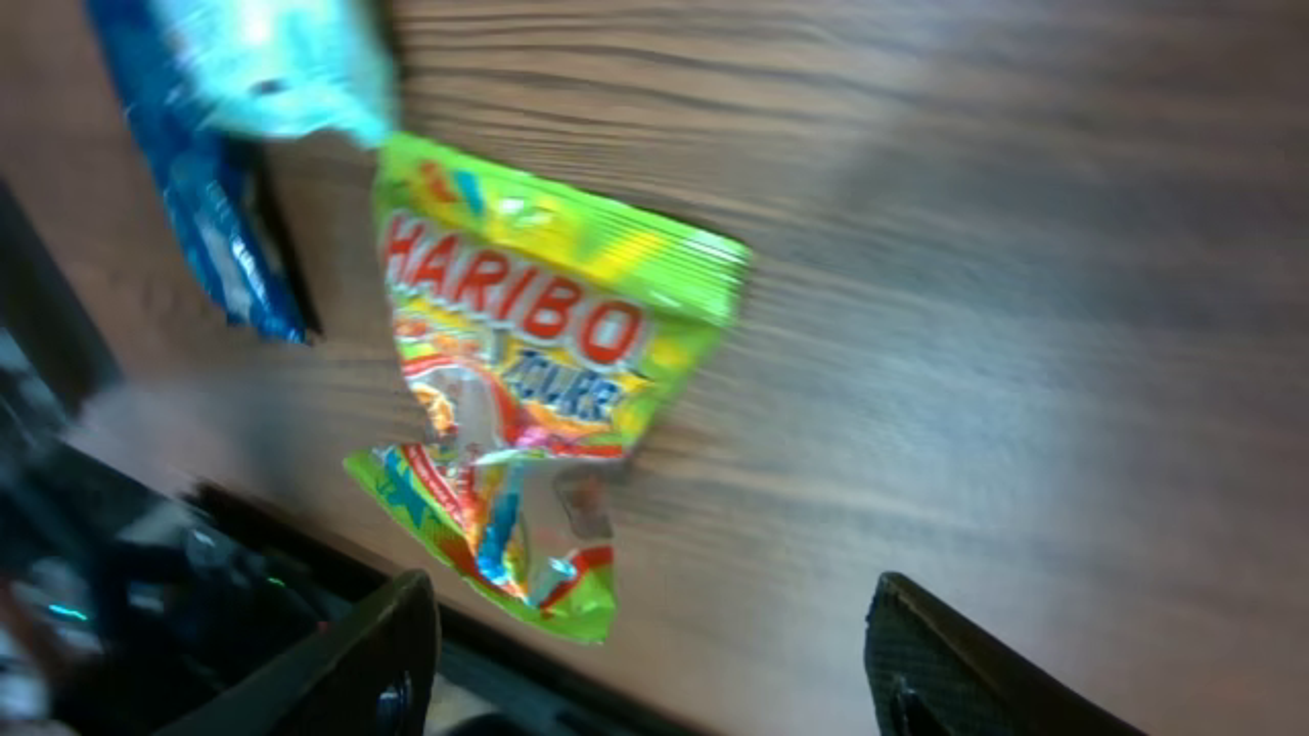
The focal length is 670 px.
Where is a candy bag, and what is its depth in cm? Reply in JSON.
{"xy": [561, 293], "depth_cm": 21.4}
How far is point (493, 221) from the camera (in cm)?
22.4
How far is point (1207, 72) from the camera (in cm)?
12.4
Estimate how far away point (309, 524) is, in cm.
48.6
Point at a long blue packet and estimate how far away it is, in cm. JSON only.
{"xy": [197, 160], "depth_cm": 25.6}
